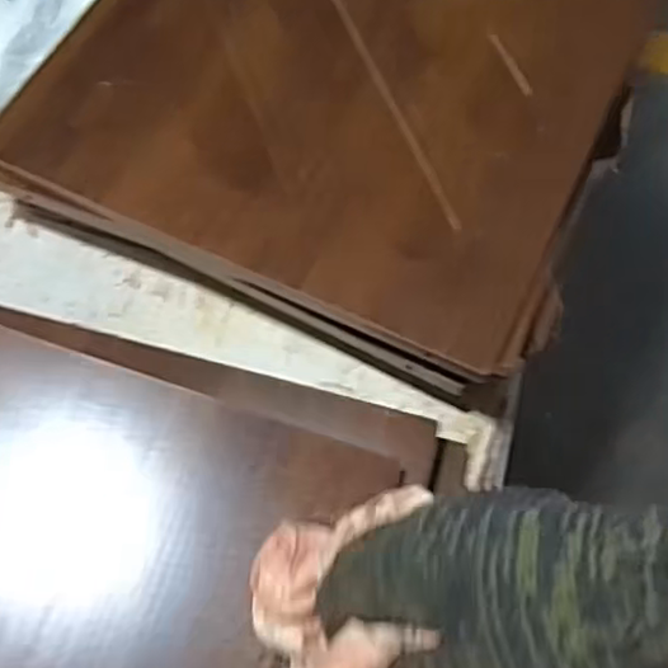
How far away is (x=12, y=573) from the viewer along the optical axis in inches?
14.81

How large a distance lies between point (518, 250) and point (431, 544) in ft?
0.63

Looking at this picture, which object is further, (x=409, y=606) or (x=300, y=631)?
(x=300, y=631)

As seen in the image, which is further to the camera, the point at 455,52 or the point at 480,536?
the point at 455,52

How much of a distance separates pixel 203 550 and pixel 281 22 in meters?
0.33

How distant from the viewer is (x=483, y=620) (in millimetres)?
290

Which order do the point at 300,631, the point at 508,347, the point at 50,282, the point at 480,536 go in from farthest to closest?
1. the point at 50,282
2. the point at 508,347
3. the point at 300,631
4. the point at 480,536

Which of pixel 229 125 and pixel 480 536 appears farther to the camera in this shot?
pixel 229 125

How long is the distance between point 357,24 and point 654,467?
1.06 metres

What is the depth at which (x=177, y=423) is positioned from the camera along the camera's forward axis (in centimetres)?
40.6

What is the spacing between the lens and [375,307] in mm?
435

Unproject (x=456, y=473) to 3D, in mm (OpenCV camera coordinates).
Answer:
(65, 73, 454)

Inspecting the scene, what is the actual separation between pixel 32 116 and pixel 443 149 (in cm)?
25.1

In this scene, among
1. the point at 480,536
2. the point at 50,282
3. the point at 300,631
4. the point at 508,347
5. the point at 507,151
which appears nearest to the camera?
the point at 480,536

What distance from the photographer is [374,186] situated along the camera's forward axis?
18.35 inches

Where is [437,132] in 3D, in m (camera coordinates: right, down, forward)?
(0.060, -0.118, 0.481)

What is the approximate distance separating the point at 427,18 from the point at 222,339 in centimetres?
24.0

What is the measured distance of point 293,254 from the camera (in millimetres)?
444

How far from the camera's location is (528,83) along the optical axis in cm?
49.1

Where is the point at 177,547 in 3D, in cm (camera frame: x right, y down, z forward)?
(-7.2, 9.7, 38.8)

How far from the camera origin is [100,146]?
0.49m

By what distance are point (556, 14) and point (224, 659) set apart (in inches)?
16.17

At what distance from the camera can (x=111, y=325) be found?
51.1 centimetres
